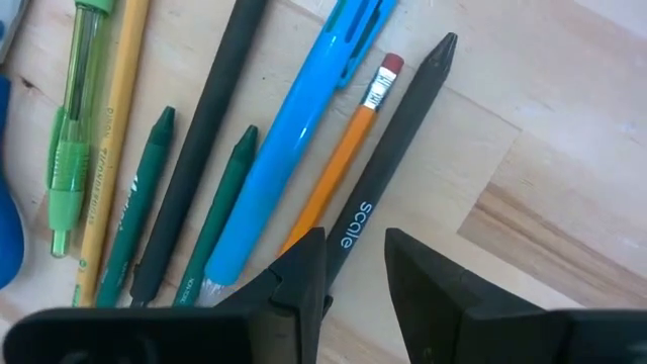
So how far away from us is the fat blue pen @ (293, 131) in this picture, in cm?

11.6 centimeters.

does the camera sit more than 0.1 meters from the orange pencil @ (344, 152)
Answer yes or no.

yes

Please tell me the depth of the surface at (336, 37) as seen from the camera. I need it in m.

I'd estimate 0.110 meters.

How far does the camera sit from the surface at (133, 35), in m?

About 0.124 meters.

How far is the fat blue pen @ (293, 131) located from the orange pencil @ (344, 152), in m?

That's roughly 0.019 meters.

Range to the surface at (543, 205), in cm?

Close to 11.8 centimeters.

